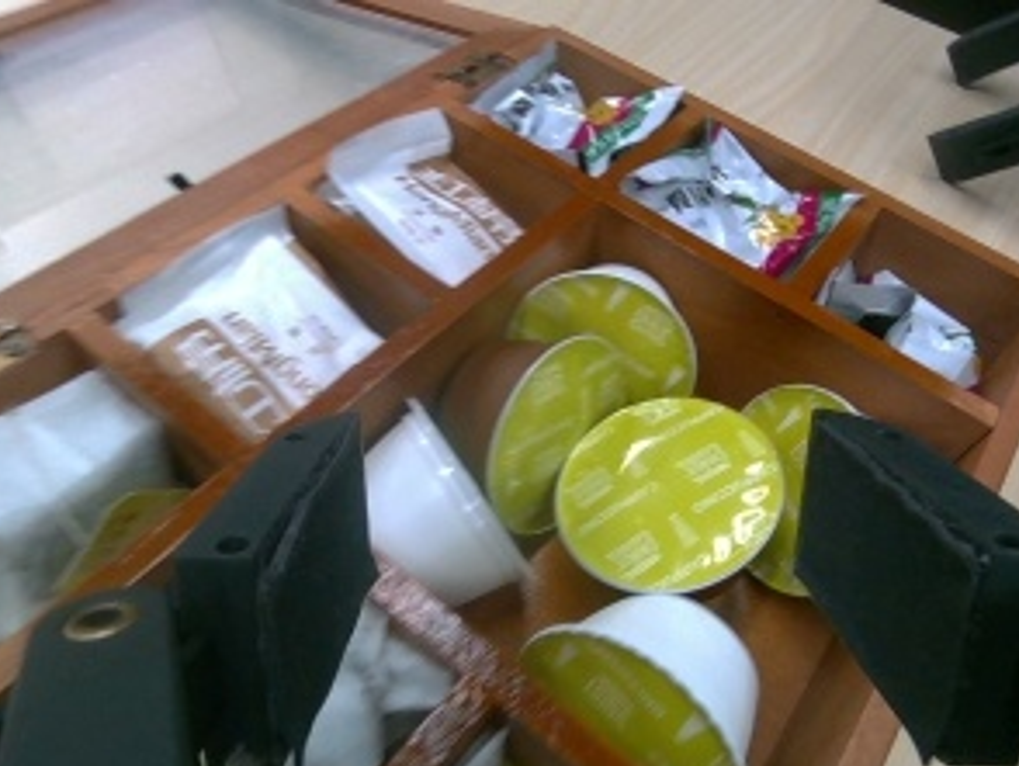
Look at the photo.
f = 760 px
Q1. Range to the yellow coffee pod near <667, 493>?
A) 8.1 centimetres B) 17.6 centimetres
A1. B

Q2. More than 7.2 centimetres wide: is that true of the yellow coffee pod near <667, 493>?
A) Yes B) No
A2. B

